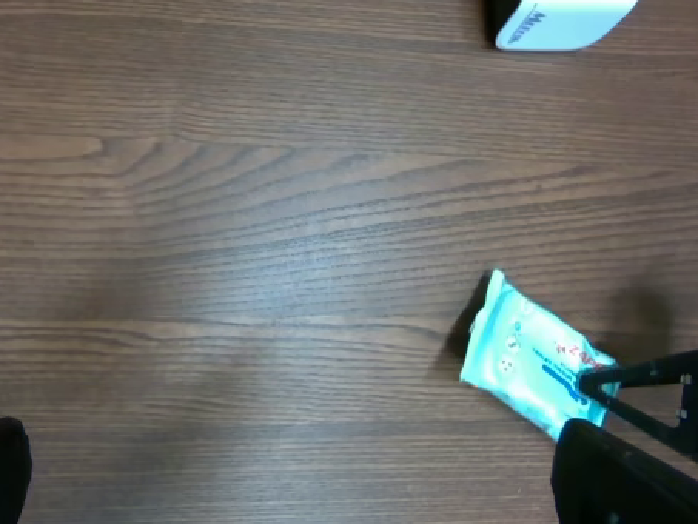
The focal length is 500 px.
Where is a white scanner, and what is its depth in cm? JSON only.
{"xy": [546, 20], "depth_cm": 35.4}
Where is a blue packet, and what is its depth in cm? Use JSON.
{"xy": [529, 358], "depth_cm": 34.5}
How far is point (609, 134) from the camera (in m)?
0.396
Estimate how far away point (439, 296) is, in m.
0.363
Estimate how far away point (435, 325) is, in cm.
36.0
